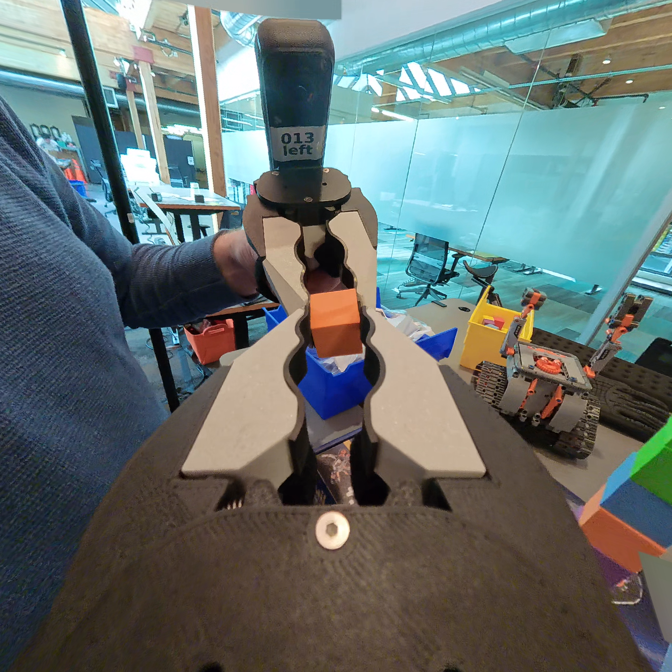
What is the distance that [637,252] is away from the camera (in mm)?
1569

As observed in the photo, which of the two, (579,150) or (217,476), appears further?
(579,150)

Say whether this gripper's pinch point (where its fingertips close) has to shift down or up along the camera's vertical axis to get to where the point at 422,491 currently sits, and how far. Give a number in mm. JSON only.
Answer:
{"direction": "down", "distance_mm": 50}

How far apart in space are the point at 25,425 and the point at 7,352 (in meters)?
0.038

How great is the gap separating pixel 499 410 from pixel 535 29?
3.361 metres

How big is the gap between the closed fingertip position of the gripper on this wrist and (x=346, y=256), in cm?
4.6

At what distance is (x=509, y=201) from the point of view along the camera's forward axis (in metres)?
2.089

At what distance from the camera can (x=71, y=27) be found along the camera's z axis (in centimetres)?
79.7

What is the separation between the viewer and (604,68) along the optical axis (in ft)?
9.495

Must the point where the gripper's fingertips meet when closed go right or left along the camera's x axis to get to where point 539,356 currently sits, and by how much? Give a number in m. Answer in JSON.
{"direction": "right", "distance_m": 0.304}

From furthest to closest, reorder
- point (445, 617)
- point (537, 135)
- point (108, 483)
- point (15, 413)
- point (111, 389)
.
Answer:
point (537, 135) → point (111, 389) → point (108, 483) → point (15, 413) → point (445, 617)

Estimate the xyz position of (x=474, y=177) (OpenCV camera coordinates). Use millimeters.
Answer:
(1107, -1266, 2254)

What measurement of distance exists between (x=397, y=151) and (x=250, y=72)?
3.925 meters

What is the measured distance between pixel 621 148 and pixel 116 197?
2.506m

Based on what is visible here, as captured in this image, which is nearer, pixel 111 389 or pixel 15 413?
pixel 15 413

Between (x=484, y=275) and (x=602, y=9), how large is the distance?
2.688 meters

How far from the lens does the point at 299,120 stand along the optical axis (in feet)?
0.629

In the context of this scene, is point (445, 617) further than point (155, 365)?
No

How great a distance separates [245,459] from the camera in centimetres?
6.5

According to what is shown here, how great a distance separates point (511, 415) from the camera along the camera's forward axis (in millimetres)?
412

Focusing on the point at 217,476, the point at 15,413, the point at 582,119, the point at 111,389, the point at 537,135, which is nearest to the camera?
the point at 217,476

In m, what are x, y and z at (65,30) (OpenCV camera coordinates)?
(-3.979, -4.489, 4.149)

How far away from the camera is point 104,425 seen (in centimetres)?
18.9

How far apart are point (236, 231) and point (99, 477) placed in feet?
0.731

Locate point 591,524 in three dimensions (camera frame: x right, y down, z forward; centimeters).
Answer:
(13.8, 10.2, 15.3)

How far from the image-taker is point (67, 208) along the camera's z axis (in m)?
0.260

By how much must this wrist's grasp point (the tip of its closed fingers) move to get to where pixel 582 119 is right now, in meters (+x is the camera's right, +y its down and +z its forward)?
(1.464, -1.271, 1.520)
